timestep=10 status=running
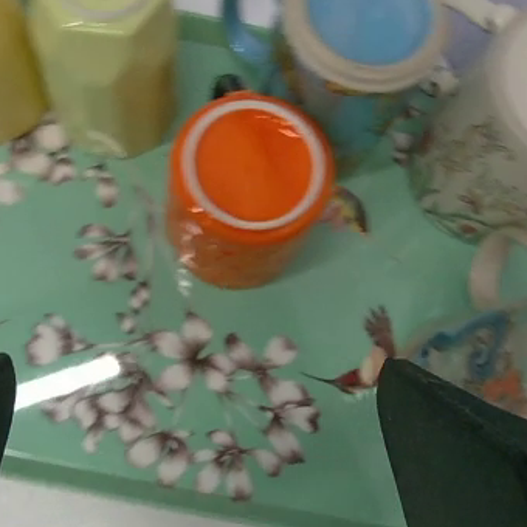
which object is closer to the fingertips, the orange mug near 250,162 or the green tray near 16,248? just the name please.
the orange mug

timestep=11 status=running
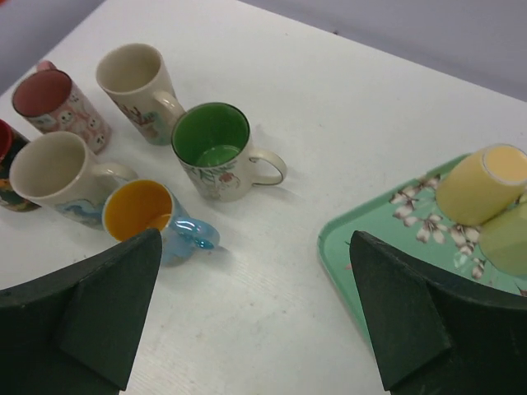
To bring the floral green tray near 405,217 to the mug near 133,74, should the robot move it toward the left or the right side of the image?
left

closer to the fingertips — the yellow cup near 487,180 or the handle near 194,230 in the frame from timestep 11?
the handle

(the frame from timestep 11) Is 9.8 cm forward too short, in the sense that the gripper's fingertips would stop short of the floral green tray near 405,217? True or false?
true

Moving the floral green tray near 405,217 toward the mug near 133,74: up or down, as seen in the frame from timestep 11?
up

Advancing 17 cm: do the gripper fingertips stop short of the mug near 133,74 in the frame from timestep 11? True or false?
true

